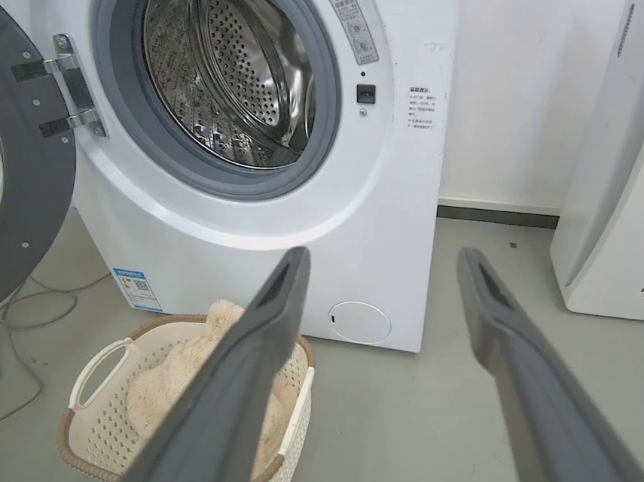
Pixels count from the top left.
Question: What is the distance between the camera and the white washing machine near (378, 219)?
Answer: ~51.1cm.

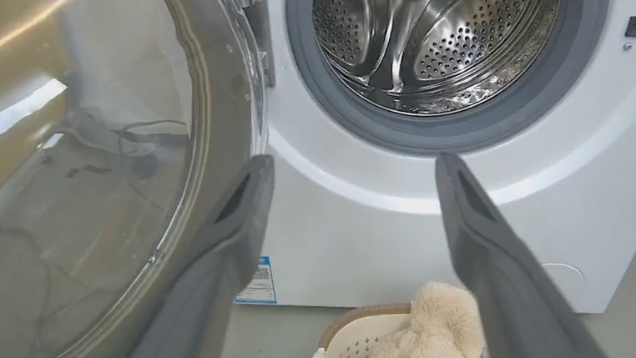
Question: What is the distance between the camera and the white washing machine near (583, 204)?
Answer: ~49.5cm.

